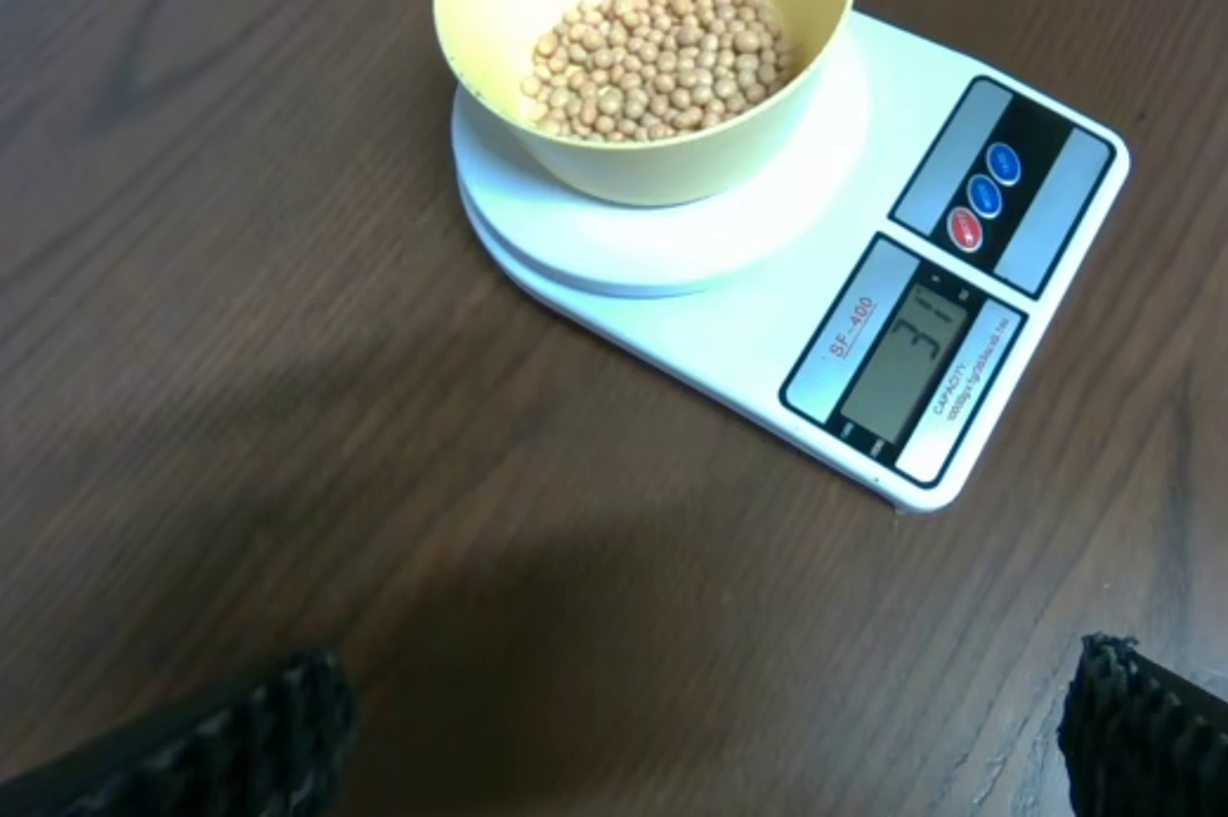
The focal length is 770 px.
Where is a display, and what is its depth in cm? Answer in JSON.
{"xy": [915, 345], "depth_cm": 24.2}
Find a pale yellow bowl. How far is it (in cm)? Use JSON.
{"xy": [674, 171], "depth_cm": 21.4}
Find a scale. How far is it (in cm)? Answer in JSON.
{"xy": [841, 291], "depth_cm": 24.7}
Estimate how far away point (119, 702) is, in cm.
24.4
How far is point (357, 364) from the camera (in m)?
0.276
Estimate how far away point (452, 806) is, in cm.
22.5
